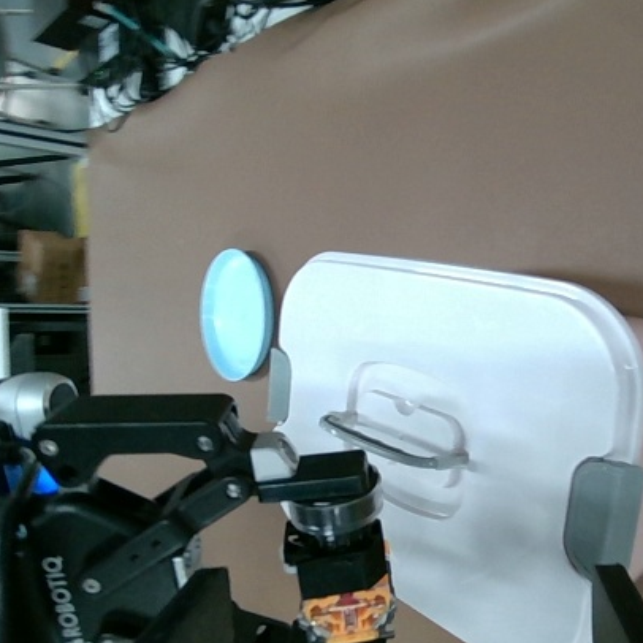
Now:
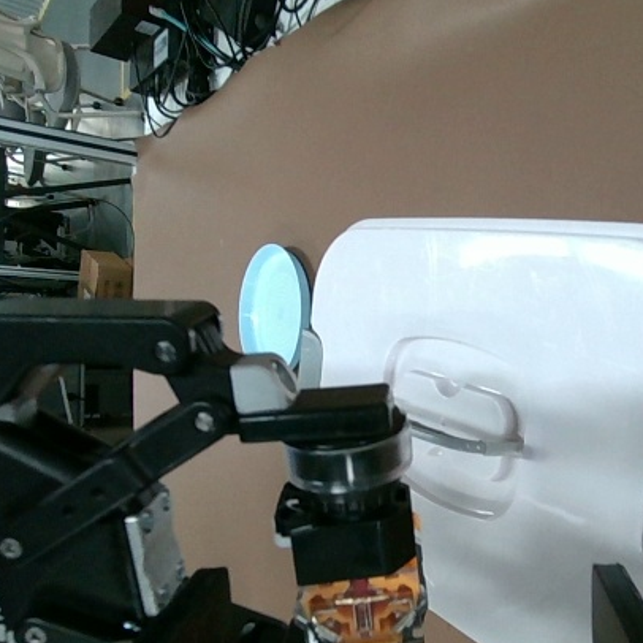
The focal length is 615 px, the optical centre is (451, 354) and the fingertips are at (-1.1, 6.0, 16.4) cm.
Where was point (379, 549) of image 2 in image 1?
[361, 571]
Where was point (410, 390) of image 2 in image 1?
[372, 407]
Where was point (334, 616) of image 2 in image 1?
[328, 620]
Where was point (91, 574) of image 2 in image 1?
[147, 599]
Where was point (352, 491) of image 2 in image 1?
[340, 533]
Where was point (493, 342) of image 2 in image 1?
[442, 372]
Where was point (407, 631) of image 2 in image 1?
[382, 627]
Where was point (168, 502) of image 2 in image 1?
[199, 541]
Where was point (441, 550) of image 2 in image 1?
[404, 545]
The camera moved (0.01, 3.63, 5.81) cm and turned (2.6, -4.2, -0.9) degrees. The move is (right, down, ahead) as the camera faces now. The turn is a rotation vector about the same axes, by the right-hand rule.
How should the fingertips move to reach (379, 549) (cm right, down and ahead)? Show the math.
Match in image 1: (361, 571)
Lens distortion: small
Corrected for the turn = (361, 571) rotated by (-2.6, 4.2, 0.9) degrees = (402, 600)
Disparity in y = 600 - 549 = 51 px
Pixels from centre = 600 - 354 = 246 px
Depth = (focal length × move down - pixels from centre × move ahead) / disparity = (615 × 3.63 - 246 × 5.81) / 51 = (2232.45 - 1429.26) / 51 = 803.19 / 51 = 15.7 cm
Right of the camera = (x - centre x) × depth / focal length = (379 - 451) × 15.7 / 615 = -1.8 cm
Down from the camera = (y - centre y) × depth / focal length = (549 - 354) × 15.7 / 615 = 5.0 cm
Offset = (right, down, depth) - fingertips = (-1.8, 5.0, 15.7) - (-1.1, 6.0, 16.4) = (-0.7, -1.0, -0.7) cm
Is that point where the fingertips would close? maybe
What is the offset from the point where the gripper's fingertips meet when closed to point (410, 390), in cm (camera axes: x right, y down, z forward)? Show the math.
Match in image 1: (372, 407)
Lens distortion: small
Corrected for the turn = (372, 407) rotated by (-2.6, 4.2, 0.9) degrees = (416, 434)
Disparity in y = 434 - 390 = 44 px
Pixels from centre = 434 - 354 = 80 px
Depth = (focal length × move down - pixels from centre × move ahead) / disparity = (615 × 3.63 - 80 × 5.81) / 44 = (2232.45 - 464.8) / 44 = 1767.65 / 44 = 40.2 cm
Right of the camera = (x - centre x) × depth / focal length = (410 - 451) × 40.2 / 615 = -2.7 cm
Down from the camera = (y - centre y) × depth / focal length = (390 - 354) × 40.2 / 615 = 2.4 cm
Offset = (right, down, depth) - fingertips = (-2.7, 2.4, 40.2) - (-1.1, 6.0, 16.4) = (-1.6, -3.6, 23.8) cm
Is that point where the fingertips would close? no
